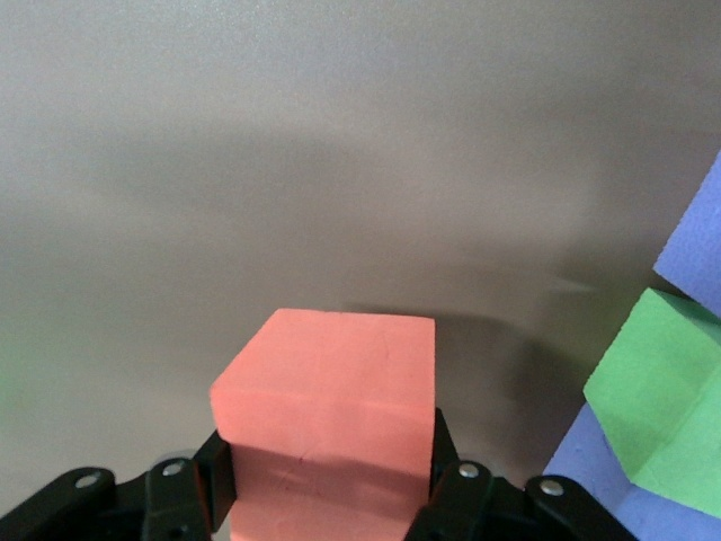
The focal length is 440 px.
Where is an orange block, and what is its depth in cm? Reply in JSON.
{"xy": [323, 402], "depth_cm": 11.8}
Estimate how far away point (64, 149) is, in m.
0.218
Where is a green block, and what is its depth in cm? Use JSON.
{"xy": [651, 391], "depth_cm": 16.6}
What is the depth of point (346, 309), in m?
0.220
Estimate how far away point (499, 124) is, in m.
0.180
